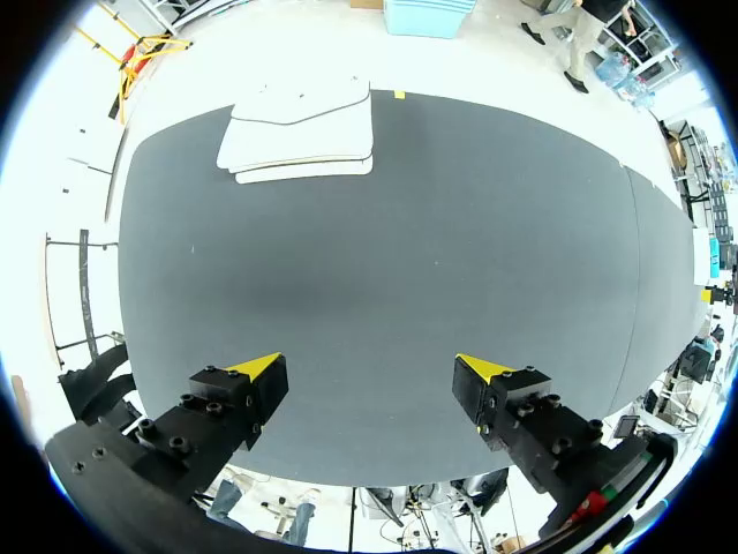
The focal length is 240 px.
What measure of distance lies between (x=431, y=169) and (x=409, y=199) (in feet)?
0.19

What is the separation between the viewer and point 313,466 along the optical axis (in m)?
0.33

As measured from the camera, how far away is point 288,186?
0.32 metres

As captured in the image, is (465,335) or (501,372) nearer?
(501,372)

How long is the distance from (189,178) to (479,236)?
0.48 m

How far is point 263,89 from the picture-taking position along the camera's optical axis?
0.833ft

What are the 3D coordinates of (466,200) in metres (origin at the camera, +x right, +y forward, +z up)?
(0.138, 0.315, 0.106)

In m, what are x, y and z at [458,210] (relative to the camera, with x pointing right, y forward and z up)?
(0.124, 0.315, 0.090)

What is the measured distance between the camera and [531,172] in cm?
31.2

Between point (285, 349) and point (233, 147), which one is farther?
point (285, 349)

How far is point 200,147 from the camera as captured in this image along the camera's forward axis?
312mm

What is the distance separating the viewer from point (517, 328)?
321mm

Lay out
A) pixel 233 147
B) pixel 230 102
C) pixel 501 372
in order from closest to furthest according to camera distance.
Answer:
1. pixel 501 372
2. pixel 233 147
3. pixel 230 102

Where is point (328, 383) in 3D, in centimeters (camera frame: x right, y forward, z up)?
(-5.9, 32.6, -15.7)

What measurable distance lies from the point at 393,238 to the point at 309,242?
112 millimetres

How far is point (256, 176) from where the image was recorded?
0.30 m

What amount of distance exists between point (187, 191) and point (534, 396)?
488mm

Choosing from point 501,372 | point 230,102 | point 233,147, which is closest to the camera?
point 501,372

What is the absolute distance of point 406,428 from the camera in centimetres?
32.8

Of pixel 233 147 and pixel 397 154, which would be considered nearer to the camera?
pixel 233 147

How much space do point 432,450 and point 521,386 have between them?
36.6cm

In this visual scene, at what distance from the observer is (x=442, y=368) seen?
324mm

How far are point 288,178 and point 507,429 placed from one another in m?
0.35
